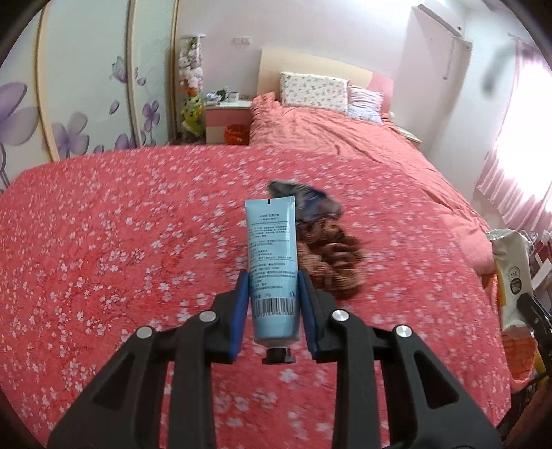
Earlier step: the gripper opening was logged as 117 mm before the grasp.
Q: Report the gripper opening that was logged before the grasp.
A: The gripper opening was logged as 117 mm.
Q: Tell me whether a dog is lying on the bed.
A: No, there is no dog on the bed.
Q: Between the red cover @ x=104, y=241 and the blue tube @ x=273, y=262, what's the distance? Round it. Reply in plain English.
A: I get 22 cm.
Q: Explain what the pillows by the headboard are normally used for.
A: They are normally used to support the head while sleeping or resting.
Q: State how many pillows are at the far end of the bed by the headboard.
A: Two pillows.
